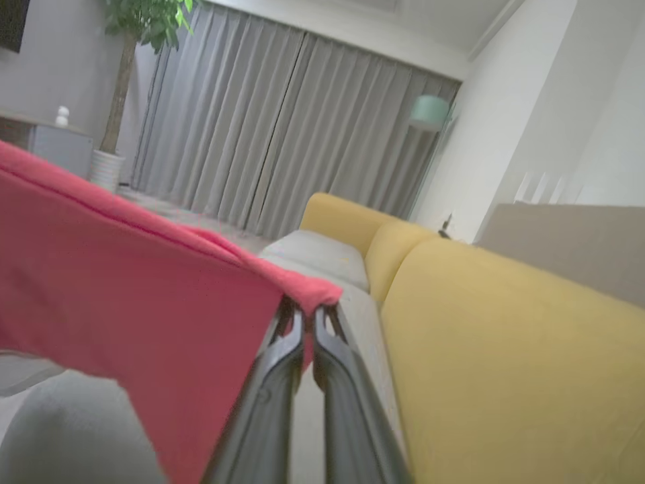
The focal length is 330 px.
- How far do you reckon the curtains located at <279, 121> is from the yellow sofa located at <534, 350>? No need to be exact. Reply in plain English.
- Just about 3.4 m.
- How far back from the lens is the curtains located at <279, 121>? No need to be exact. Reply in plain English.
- I'd estimate 3.4 m.
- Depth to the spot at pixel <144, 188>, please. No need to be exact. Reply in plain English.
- The spot at pixel <144, 188> sits about 3.6 m away.
